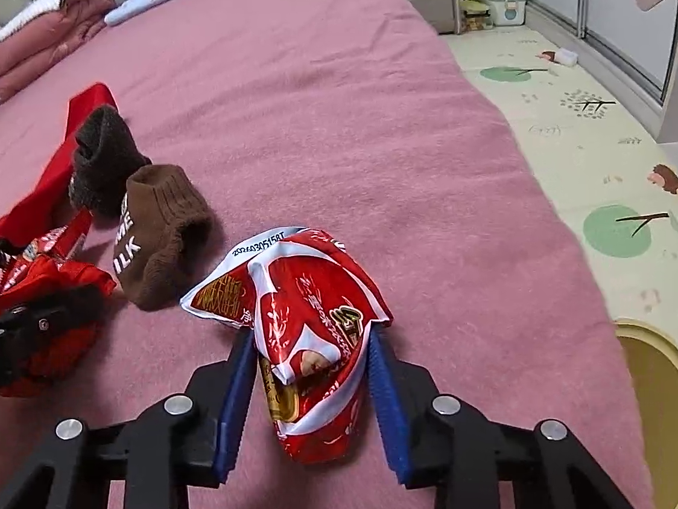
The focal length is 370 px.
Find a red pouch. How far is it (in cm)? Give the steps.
Position in the image: (316, 304)
Edge pixels: (241, 243), (359, 408)
Size in pixels = √((359 − 241)² + (408 − 243)²) = 203 px
Real size ≈ 6.9 cm
Depth = focal length × real size ÷ size in pixels = 370 × 6.9 ÷ 203 = 12.6 cm
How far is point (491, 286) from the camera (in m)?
0.141
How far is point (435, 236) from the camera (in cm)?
16.3
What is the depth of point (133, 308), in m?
0.174
